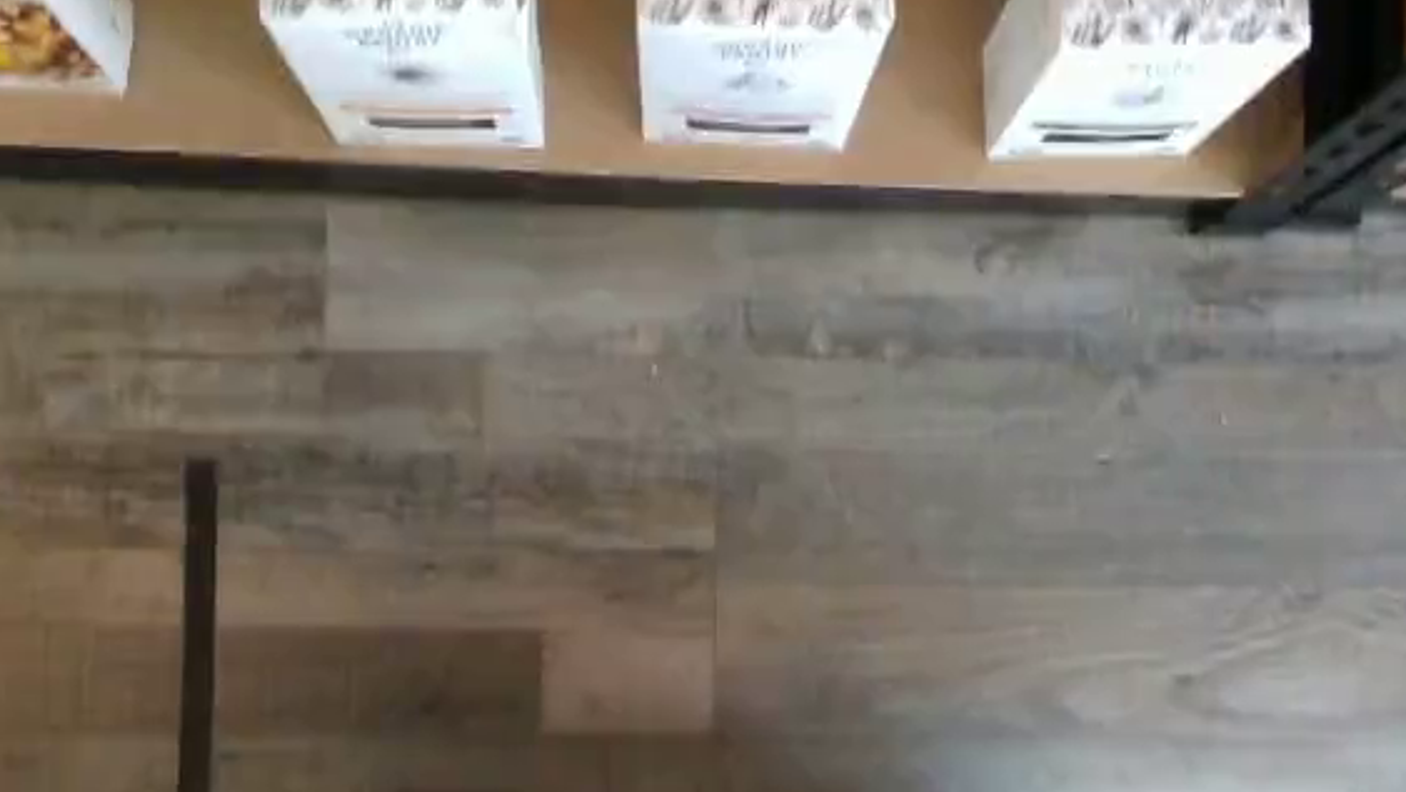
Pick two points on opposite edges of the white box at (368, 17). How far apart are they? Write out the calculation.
Real span ≈ 12.6 cm
Edge pixels: (263, 17), (535, 17)
Span in the image = 535 - 263 = 272 px
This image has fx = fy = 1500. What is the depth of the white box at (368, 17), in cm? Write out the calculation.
Depth = focal length * real span / span in the image = 1500 * 12.6 / 272 = 69.5 cm
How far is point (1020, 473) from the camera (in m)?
0.953
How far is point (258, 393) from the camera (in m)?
0.937
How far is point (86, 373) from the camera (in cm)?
93.4
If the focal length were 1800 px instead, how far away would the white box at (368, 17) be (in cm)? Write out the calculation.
Depth = focal length * real span / span in the image = 1800 * 12.6 / 272 = 83.4 cm
